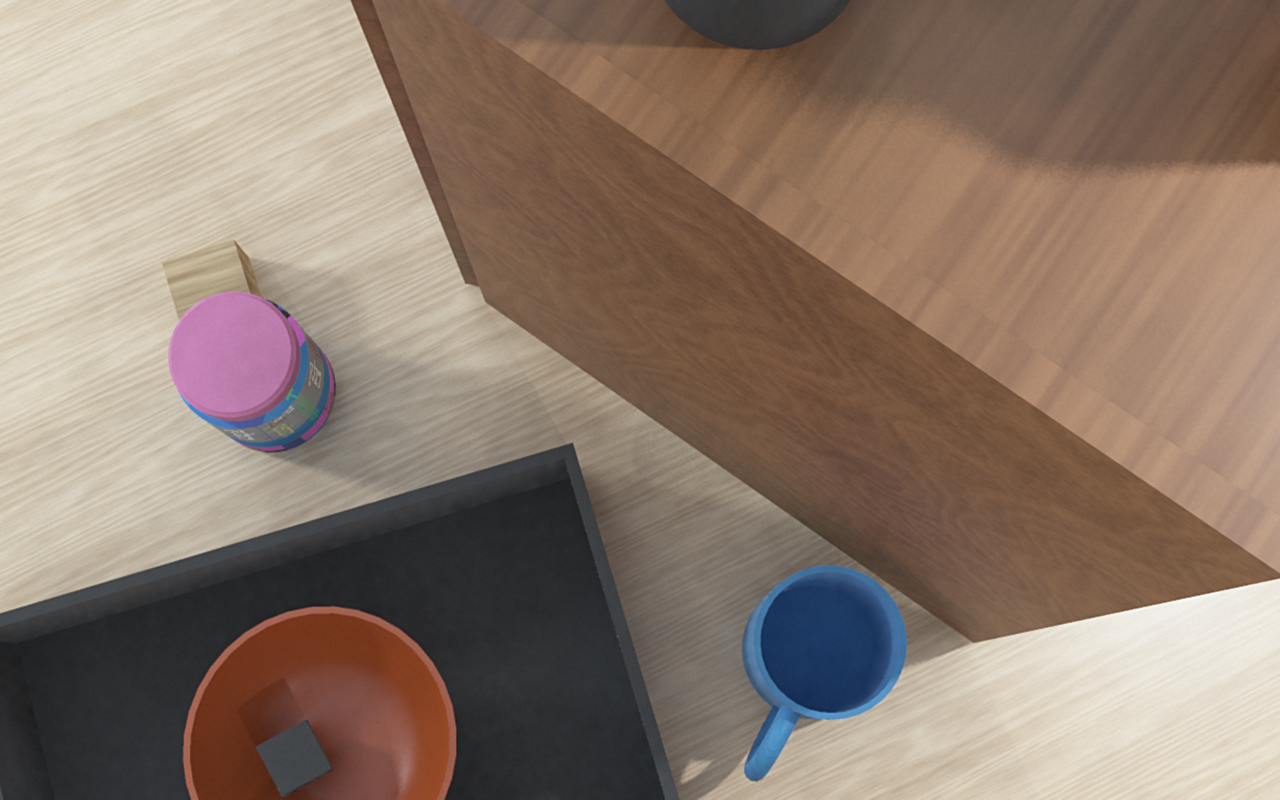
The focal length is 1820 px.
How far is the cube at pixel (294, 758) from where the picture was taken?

approximately 842mm

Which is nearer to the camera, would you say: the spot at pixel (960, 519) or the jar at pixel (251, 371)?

the spot at pixel (960, 519)

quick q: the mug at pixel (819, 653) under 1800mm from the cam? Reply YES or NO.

YES

